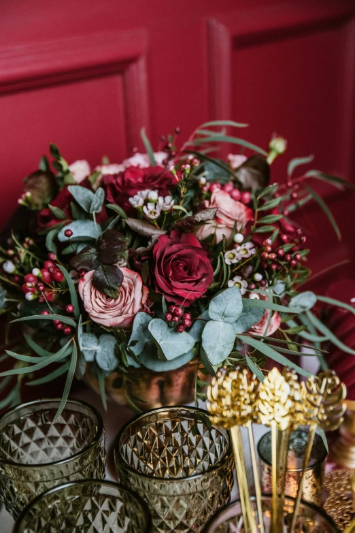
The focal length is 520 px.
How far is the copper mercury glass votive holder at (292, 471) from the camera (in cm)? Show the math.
Edges: (304, 427), (304, 500)
Real size: about 7.6 cm
Size in the image = 500 - 427 = 73 px
Distance from the camera = focal length * real size / size in the image = 520 * 7.6 / 73 = 54.1 cm
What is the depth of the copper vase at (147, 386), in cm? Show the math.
Edges: (84, 381), (195, 379)
Real size: about 12.1 cm
Size in the image = sqrt((195 - 84)^2 + (381 - 379)^2) = 111 px
Distance from the camera = focal length * real size / size in the image = 520 * 12.1 / 111 = 56.7 cm
